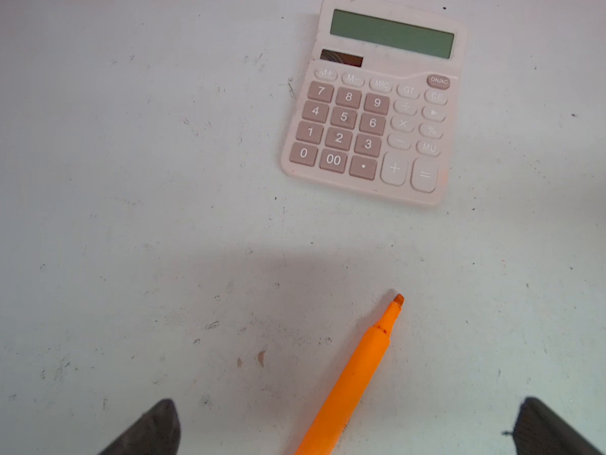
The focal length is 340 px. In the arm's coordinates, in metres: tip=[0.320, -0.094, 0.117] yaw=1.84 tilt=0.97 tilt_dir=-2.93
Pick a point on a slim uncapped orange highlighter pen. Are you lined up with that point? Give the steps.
Slim uncapped orange highlighter pen: pixel (339, 410)
Where the gripper would land if lowered vertically: (328, 426)
Gap right in the image ≈ 0.005 m
Gap up in the image ≈ 0.007 m
Image right, in the arm's axes = (cos(yaw), sin(yaw)) = (cos(1.84), sin(1.84)) = (-0.266, 0.964)
Image up, in the arm's axes = (-sin(yaw), cos(yaw)) = (-0.964, -0.266)
Move = gap right × image right + gap up × image up = 0.005 × (-0.266, 0.964) + 0.007 × (-0.964, -0.266) = (-0.008, 0.003) m
Target = tip + move = (0.320, -0.094) + (-0.008, 0.003) = (0.312, -0.091) m
Distance to move = √((-0.008)² + 0.003²) = 0.009 m
Lined up (within 0.02 m)? 0.009 < 0.02, so yes
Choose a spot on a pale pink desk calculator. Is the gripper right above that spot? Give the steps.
Pale pink desk calculator: pixel (376, 101)
Where the gripper would land if lowered vertically: (328, 426)
Gap right in the image ≈ 0.032 m
Gap up in the image ≈ 0.199 m
Image right, in the arm's axes = (cos(yaw), sin(yaw)) = (cos(1.84), sin(1.84)) = (-0.266, 0.964)
Image up, in the arm's axes = (-sin(yaw), cos(yaw)) = (-0.964, -0.266)
Move = gap right × image right + gap up × image up = 0.032 × (-0.266, 0.964) + 0.199 × (-0.964, -0.266) = (-0.200, -0.022) m
Target = tip + move = (0.320, -0.094) + (-0.200, -0.022) = (0.120, -0.116) m
Distance to move = √((-0.200)² + (-0.022)²) = 0.201 m
Lined up (within 0.02 m)? 0.201 ≥ 0.02, so no
